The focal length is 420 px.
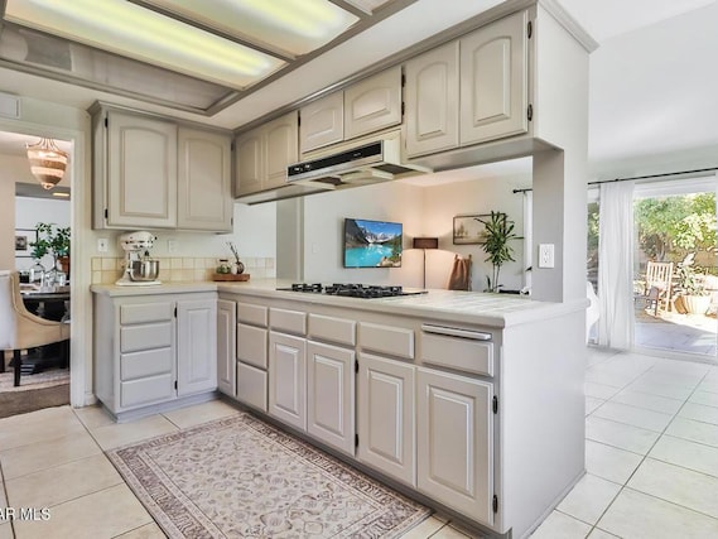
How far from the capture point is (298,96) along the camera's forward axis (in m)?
2.84

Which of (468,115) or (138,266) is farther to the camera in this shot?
(138,266)

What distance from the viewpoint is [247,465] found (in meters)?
2.23

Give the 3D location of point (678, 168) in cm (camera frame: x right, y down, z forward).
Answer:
(364, -115, 478)

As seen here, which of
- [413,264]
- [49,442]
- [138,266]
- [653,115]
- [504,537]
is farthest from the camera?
[413,264]

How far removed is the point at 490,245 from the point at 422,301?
4.56 metres

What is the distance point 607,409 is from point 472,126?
98.4 inches

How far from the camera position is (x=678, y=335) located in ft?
16.5

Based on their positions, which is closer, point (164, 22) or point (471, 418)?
point (471, 418)

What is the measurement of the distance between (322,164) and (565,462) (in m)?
2.04

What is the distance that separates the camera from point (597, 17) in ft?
6.13

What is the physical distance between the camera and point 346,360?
214cm

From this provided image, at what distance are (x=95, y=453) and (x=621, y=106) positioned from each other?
4489mm

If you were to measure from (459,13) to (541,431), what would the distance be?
1844 millimetres

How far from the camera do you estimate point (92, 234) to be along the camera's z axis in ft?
10.5

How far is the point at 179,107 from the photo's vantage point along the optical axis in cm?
308

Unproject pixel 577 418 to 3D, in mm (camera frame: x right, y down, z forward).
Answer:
(1066, 726, 2053)

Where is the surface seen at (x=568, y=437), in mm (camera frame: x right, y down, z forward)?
(988, 791, 1984)

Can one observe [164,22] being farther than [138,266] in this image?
No

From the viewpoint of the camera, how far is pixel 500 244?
242 inches

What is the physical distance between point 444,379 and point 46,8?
2.42 meters

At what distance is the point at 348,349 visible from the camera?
213 cm

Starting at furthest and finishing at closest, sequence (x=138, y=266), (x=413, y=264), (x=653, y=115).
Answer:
(x=413, y=264) → (x=653, y=115) → (x=138, y=266)
